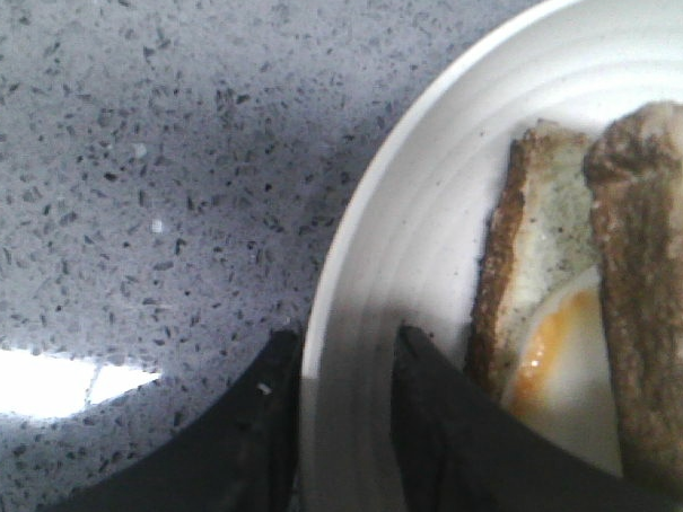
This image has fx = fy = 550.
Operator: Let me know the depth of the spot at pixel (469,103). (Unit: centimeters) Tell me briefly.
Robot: It's roughly 11.9 cm from the lens.
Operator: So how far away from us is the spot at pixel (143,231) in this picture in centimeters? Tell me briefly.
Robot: Looks like 12.3 cm.
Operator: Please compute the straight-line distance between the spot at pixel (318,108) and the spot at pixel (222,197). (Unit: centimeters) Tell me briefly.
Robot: I get 3.1 cm.
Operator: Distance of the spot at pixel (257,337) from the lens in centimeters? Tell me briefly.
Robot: Estimated at 12.6 cm.
